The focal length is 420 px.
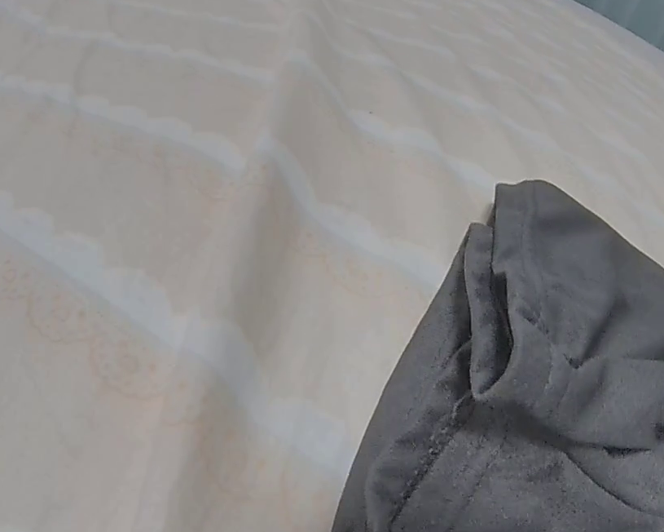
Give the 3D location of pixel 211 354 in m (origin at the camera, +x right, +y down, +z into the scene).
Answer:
(-0.033, 0.023, 0.113)

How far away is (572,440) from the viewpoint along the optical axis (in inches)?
3.87

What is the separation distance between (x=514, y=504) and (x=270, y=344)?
8.0 cm

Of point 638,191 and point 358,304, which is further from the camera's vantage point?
point 638,191

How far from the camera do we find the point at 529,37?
1.455 feet

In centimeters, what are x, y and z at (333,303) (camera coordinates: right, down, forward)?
(0.0, 1.2, 13.6)

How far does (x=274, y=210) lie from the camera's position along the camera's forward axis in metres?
0.151

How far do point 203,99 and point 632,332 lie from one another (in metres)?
0.218

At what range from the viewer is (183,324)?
0.120m

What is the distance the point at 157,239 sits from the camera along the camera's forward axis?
14.3 cm

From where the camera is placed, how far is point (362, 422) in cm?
10.6

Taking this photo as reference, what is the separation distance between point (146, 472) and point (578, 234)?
16.3cm

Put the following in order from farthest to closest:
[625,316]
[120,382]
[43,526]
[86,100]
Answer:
[86,100] → [625,316] → [120,382] → [43,526]

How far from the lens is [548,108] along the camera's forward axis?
11.56 inches

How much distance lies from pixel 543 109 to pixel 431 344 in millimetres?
251

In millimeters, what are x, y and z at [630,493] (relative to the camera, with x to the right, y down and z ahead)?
(86, 60, 91)

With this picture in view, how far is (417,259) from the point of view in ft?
0.515

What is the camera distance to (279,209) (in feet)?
0.501

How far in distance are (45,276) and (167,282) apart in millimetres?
42

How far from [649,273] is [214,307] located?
0.158 metres

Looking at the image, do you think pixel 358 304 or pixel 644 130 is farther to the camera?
pixel 644 130

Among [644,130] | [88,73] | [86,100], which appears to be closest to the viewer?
[86,100]

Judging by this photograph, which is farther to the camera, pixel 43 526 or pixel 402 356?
pixel 402 356
